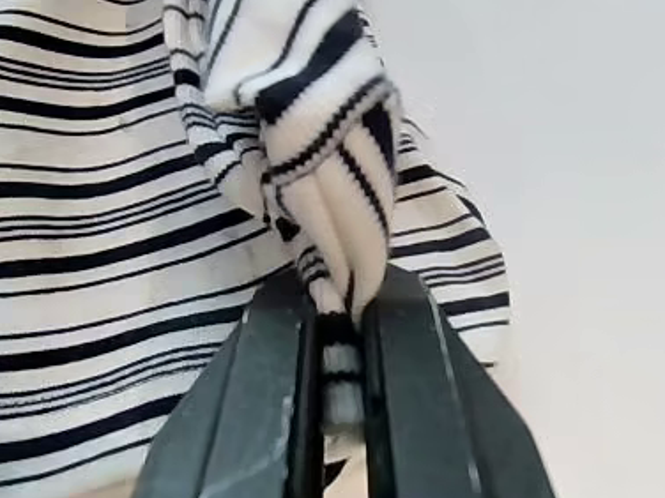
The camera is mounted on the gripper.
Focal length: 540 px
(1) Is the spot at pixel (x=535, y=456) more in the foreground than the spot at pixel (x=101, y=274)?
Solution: yep
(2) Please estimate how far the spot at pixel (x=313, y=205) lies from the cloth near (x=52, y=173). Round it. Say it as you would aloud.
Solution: nine centimetres
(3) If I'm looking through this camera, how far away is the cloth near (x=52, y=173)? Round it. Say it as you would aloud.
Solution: thirteen centimetres
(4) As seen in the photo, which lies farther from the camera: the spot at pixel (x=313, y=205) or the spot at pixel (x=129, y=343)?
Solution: the spot at pixel (x=129, y=343)
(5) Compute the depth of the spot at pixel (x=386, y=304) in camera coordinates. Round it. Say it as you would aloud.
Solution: seven centimetres
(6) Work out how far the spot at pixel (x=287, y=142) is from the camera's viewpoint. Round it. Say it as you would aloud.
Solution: seven centimetres
